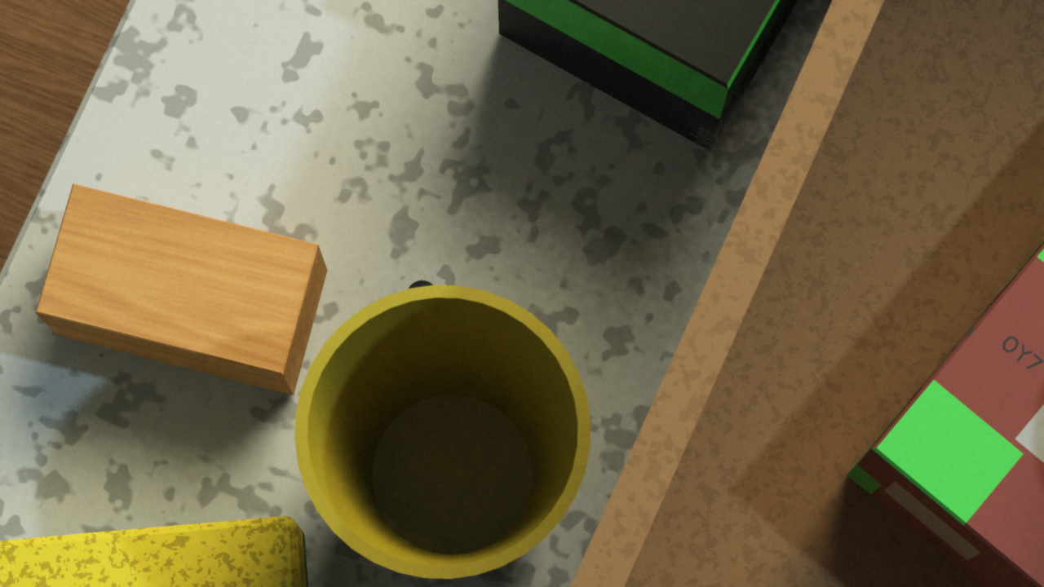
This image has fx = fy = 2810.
What is the depth value of the cup located at <442, 431> (mm)? Answer in JSON. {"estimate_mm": 736}
What is the depth value of the block located at <183, 289> (mm)? Answer in JSON. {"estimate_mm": 711}
What is the depth value of the spot at pixel <529, 280> (mm)? Answer in JSON. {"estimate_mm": 748}
What is the depth value of the spot at pixel <50, 146> (mm)? Answer in JSON. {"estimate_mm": 1665}
What is the depth value of the spot at pixel <603, 91> (mm)? Answer in JSON. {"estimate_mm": 756}
What is the depth value of the spot at pixel <419, 474> (mm)? Answer in JSON. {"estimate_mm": 734}
Range to the spot at pixel <568, 68> (mm)? Answer in JSON. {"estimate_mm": 753}
How far is the spot at pixel <707, 73> from where the picture was taken (mm)? Answer in JSON. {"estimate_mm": 688}
